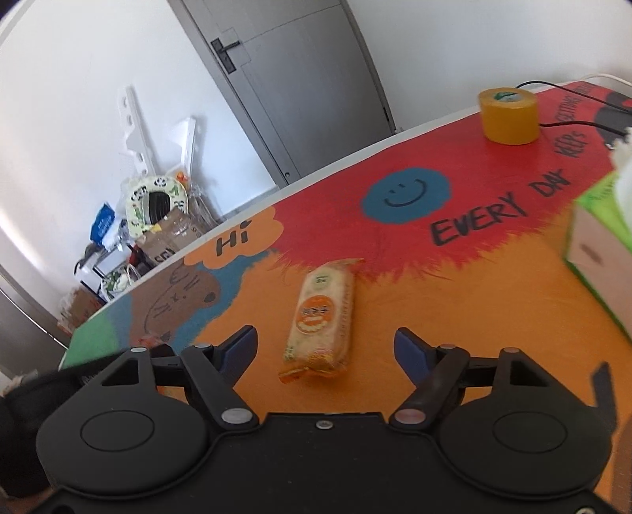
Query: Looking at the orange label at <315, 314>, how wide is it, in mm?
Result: 29mm, roughly.
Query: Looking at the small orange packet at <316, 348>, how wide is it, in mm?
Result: 41mm, roughly.
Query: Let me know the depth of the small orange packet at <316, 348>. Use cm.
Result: Roughly 18.2cm from the viewpoint.
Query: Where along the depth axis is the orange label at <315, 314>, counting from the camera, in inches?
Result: It's 7.9in away.
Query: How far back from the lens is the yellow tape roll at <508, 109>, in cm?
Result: Somewhere near 24.7cm.
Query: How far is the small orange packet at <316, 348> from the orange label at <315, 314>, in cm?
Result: The distance is about 2.6cm.
